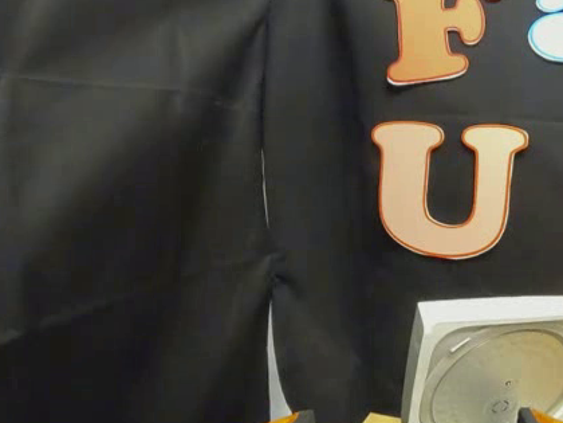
Between the surface at x=78, y=160 and the surface at x=229, y=372, the one that lies farther from the camera is the surface at x=229, y=372.
The distance from the camera to the surface at x=70, y=177 comes out to 60 centimeters.
The estimated depth of the surface at x=559, y=77 from the camera is 62 centimeters.
Depth comparison of the surface at x=196, y=308 and the surface at x=302, y=345: the farther is the surface at x=302, y=345.
The surface at x=78, y=160 and the surface at x=302, y=345 sit about 68 centimeters from each other.
